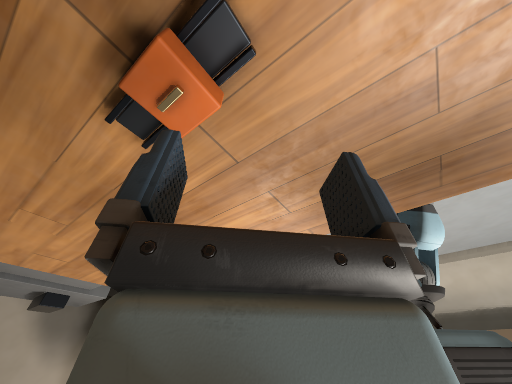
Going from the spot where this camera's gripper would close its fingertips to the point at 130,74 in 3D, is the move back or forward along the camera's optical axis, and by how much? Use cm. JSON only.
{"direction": "forward", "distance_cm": 8.7}

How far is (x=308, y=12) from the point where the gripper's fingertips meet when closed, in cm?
22.3

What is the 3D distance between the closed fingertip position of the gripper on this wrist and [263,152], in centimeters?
26.3

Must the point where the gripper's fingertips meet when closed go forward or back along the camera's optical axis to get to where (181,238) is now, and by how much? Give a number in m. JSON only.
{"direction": "back", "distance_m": 0.067}

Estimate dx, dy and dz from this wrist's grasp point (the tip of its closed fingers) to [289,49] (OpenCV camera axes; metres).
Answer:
(0.041, -0.167, 0.129)

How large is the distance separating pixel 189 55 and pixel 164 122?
0.278 feet

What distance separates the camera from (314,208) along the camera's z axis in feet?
1.73

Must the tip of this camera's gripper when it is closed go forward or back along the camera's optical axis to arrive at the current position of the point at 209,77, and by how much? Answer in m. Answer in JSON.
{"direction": "forward", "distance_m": 0.120}

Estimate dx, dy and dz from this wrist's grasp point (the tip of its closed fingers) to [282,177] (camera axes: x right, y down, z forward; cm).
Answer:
(5.5, -1.4, 30.8)

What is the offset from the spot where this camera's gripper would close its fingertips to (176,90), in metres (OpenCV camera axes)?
(-0.091, -0.096, 0.092)

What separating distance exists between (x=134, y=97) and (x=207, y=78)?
89 mm

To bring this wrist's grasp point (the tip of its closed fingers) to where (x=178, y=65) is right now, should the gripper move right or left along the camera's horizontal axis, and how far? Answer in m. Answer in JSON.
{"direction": "left", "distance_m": 0.084}

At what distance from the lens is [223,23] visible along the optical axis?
0.754 feet

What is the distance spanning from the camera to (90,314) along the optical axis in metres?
2.78

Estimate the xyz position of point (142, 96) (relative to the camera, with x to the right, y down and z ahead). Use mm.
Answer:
(-134, -112, 236)

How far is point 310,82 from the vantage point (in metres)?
0.29

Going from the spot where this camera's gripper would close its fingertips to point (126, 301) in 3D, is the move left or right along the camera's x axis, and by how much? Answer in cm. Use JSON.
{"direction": "left", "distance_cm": 3.5}

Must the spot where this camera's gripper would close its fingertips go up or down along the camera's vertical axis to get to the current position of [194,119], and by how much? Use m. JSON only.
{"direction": "up", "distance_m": 0.076}

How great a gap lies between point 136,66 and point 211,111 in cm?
8.7

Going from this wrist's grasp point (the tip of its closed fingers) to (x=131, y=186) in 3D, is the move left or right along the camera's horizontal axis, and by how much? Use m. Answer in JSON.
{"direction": "left", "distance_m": 0.053}
